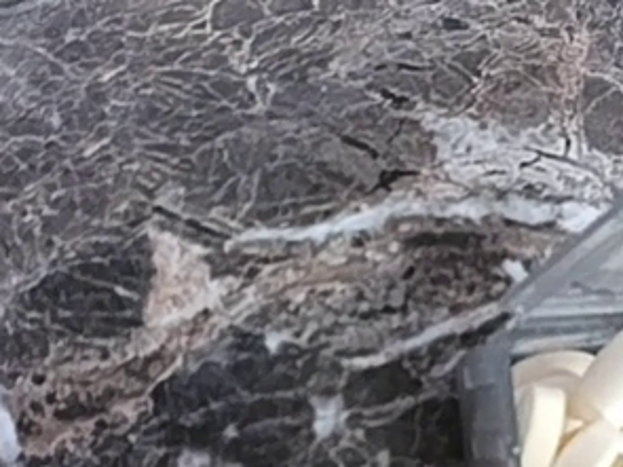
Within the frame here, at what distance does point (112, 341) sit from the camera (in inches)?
4.05

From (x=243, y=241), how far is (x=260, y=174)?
11 millimetres

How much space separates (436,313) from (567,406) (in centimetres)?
2.9

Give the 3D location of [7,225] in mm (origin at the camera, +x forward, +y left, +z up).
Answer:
(105, 47, 2)

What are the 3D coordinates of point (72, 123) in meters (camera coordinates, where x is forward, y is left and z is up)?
(0.111, 0.038, 0.018)

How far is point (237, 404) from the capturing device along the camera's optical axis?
10.3 centimetres

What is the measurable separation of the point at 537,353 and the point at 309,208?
42mm

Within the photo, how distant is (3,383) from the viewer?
98 mm

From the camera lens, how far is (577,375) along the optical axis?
8.9 centimetres

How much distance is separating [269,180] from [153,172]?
0.72 inches

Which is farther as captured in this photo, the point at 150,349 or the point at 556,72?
the point at 556,72

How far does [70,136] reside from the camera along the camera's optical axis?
0.111 m

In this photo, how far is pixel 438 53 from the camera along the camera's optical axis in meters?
0.126

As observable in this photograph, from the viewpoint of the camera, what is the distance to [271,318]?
0.108 metres

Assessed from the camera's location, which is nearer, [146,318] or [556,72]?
[146,318]

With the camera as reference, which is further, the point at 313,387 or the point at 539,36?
the point at 539,36

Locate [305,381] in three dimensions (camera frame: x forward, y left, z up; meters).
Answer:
(0.106, 0.001, -0.022)

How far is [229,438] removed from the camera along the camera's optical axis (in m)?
0.102

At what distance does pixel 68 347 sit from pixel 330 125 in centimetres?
5.4

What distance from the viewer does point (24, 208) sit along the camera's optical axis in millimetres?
106
